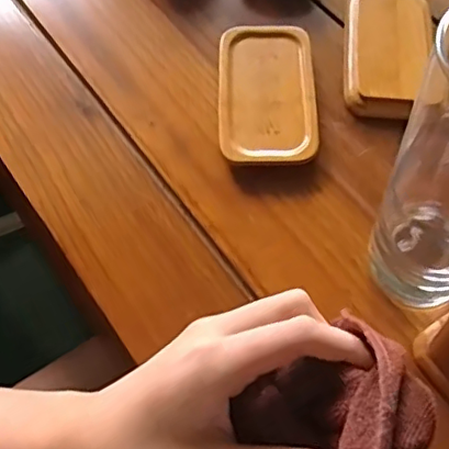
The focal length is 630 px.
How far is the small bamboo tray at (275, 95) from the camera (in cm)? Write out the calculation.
Endpoints: (268, 26), (268, 164)
True size ≈ 8.6 cm
Size in pixels = 164 − 26 = 138 px
Depth = focal length × true size / size in pixels = 630 × 8.6 / 138 = 39.3 cm
